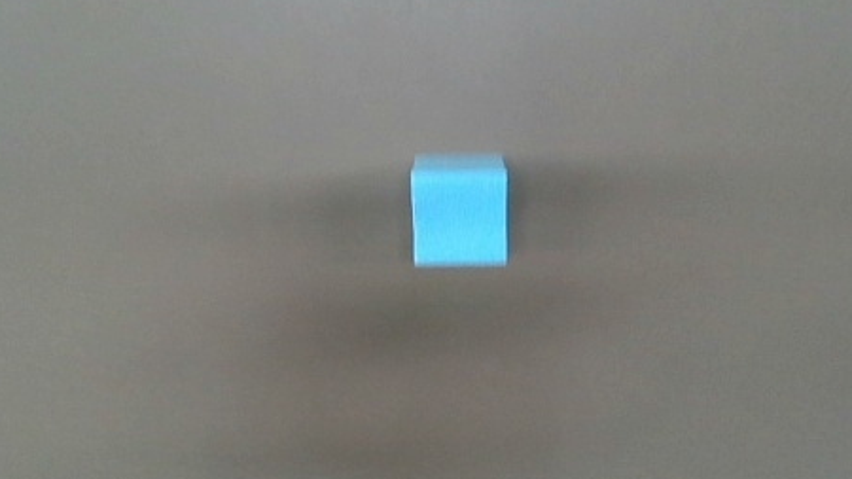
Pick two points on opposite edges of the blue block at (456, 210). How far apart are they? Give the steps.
Physical span: about 5.8 cm
Opposite edges: (413, 210), (506, 210)
Apparent span = 506 - 413 = 93 px
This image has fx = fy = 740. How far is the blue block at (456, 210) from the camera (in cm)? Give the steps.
Depth = focal length * physical span / apparent span = 740 * 5.8 / 93 = 46.2 cm
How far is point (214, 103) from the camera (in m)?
0.509
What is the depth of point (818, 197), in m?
0.516
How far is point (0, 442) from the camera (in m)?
0.592
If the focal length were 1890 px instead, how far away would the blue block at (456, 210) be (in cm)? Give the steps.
Depth = focal length * physical span / apparent span = 1890 * 5.8 / 93 = 117.9 cm
